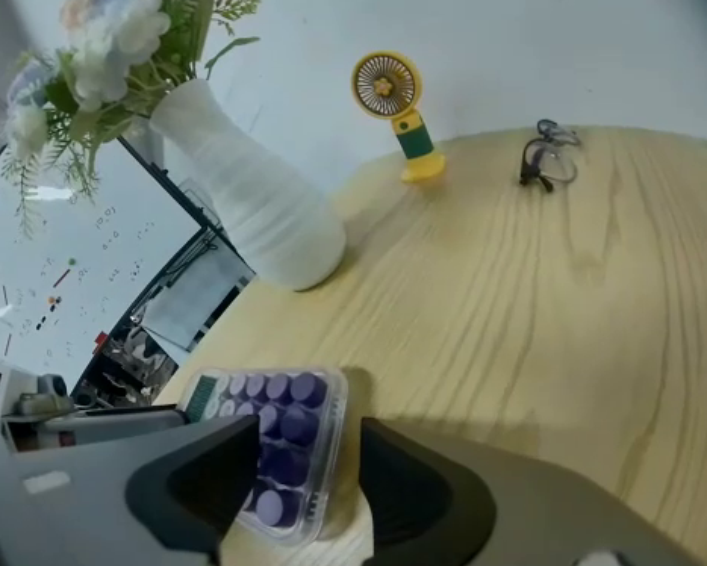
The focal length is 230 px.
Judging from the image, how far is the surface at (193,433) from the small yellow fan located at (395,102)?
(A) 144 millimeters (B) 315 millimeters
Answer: B
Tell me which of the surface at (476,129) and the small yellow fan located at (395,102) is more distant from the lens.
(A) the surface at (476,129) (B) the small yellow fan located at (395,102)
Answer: A
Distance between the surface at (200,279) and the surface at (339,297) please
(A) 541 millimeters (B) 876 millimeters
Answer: B
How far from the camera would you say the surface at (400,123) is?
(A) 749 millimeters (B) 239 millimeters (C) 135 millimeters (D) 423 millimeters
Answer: B
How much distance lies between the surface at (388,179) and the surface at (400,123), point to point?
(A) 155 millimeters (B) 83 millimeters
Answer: B
